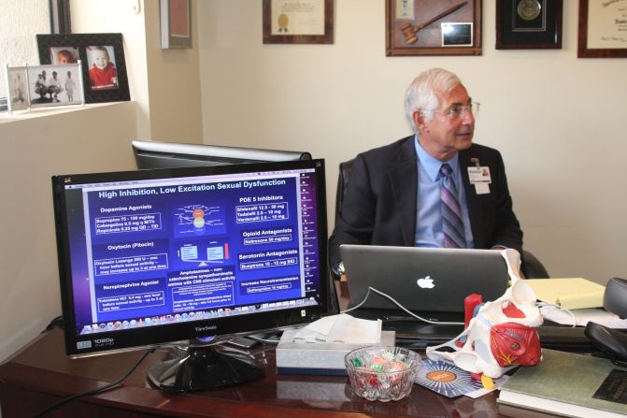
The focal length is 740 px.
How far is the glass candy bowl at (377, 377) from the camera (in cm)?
141.0
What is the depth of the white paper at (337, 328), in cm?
162.3
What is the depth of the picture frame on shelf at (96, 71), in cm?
271.5
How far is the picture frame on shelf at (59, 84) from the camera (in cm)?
241.8
